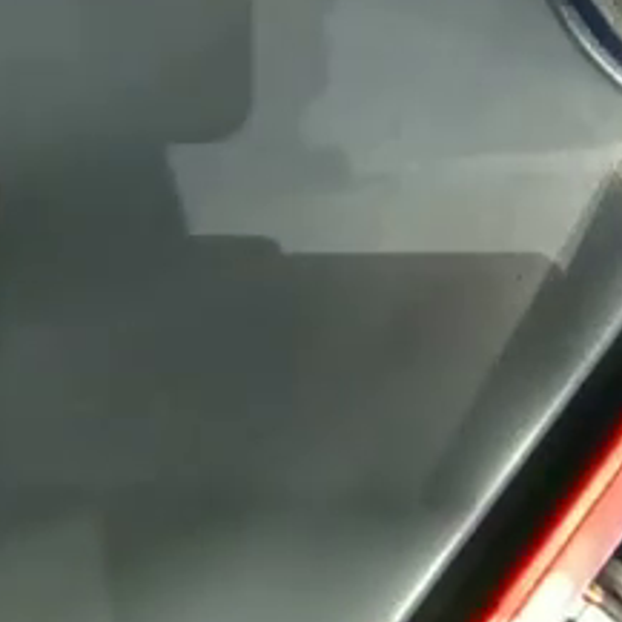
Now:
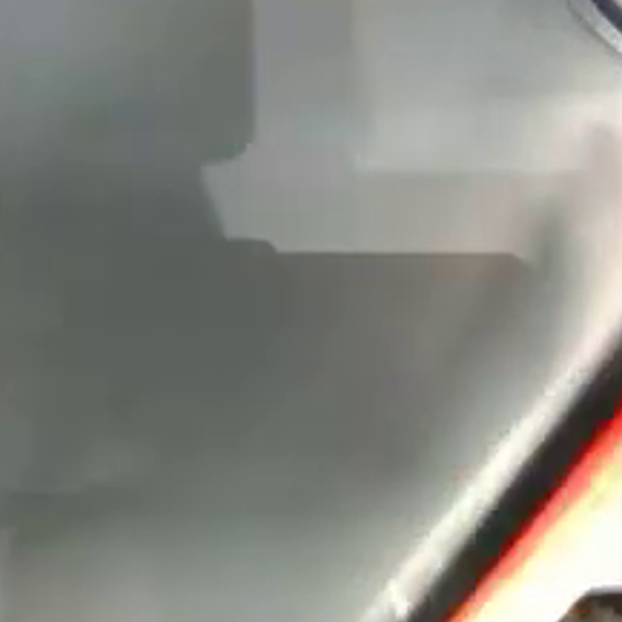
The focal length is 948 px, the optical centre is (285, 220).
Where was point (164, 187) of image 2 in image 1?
[146, 164]
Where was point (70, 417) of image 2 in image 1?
[52, 428]
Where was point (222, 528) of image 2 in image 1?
[229, 544]
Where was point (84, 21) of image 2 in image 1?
out of view
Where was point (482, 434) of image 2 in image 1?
[515, 426]
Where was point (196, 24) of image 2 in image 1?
out of view
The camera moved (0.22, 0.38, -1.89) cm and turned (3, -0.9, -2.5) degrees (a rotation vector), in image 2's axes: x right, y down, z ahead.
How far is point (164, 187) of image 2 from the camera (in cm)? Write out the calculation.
Match in image 1: (146, 164)
Lens distortion: small
Corrected for the turn = (146, 164) rotated by (-3, 0.9, 2.5) degrees = (163, 208)
Shift in y = 208 − 187 = 21 px
Pixels from centre = 208 − 220 = -12 px
Depth = (focal length × move down − pixels from centre × move ahead) / shift = (948 × 0.38 − (-12) × (-1.89)) / 21 = (360.24 − 22.68) / 21 = 337.56 / 21 = 16.1 cm
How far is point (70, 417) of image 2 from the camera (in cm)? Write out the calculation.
Match in image 1: (52, 428)
Lens distortion: small
Corrected for the turn = (52, 428) rotated by (-3, 0.9, 2.5) degrees = (55, 470)
Shift in y = 470 − 417 = 53 px
Pixels from centre = 470 − 220 = 250 px
Depth = (focal length × move down − pixels from centre × move ahead) / shift = (948 × 0.38 − 250 × (-1.89)) / 53 = (360.24 − (-472.5)) / 53 = 832.74 / 53 = 15.7 cm
